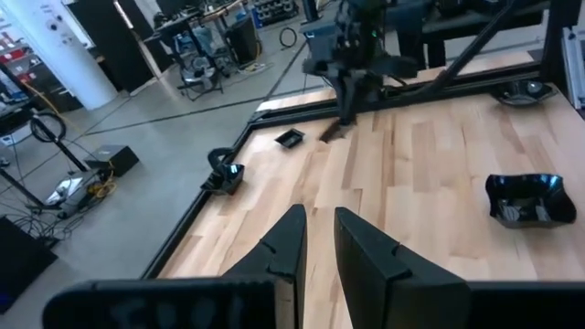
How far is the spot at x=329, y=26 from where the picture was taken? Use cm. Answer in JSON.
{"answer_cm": 102.8}
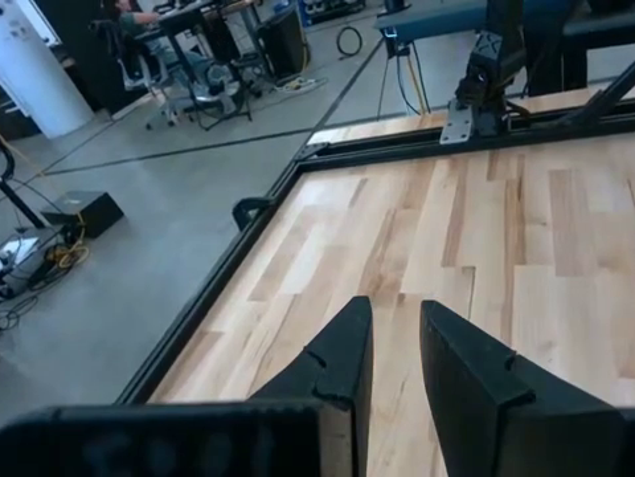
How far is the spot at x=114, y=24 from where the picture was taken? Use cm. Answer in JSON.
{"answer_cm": 438.0}
